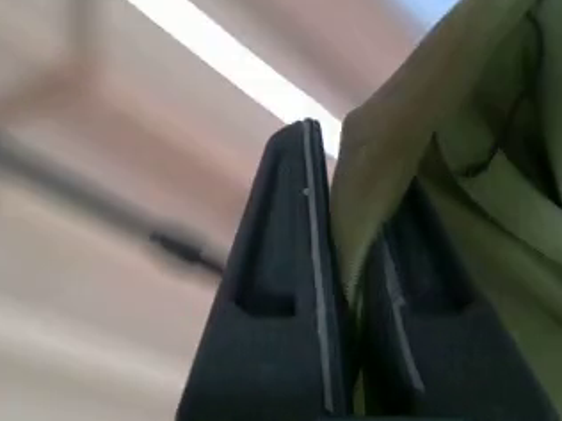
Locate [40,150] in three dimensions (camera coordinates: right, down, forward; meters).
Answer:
(-0.280, -0.071, 0.670)

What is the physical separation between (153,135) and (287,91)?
18.7 centimetres

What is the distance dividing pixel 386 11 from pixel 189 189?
35.4 cm

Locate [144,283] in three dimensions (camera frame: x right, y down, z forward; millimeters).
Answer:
(-194, 102, 832)

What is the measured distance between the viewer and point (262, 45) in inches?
27.77

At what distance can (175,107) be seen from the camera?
2.338ft

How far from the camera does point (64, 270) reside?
777 mm

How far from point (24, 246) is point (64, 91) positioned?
8.47 inches

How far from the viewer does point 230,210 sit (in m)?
0.82

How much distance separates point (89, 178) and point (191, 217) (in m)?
0.15

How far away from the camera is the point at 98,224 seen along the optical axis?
2.457ft

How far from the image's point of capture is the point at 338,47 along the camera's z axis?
742 millimetres

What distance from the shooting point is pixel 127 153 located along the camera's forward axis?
710mm

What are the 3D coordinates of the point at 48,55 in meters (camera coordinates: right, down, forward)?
(-0.251, -0.167, 0.615)

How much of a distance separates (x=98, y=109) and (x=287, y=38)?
24.2 centimetres

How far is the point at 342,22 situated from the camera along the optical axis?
728 millimetres

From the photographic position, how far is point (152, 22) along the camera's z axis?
653 millimetres

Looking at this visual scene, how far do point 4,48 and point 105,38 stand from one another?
0.345ft
